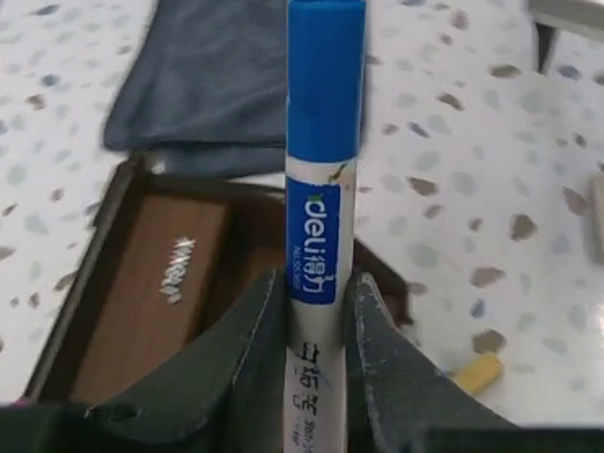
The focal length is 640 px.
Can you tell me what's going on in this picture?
A dark gripper holds a blue-and-white deli pen upright above a speckled table with a brown compartmented box and a dark grey cloth on it.
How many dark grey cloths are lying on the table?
Just one
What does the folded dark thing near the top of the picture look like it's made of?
It looks like it's made of fabric.
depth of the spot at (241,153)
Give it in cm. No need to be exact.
About 45 cm
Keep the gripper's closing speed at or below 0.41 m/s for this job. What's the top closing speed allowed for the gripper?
The gripper may close at up to 0.41 m/s.
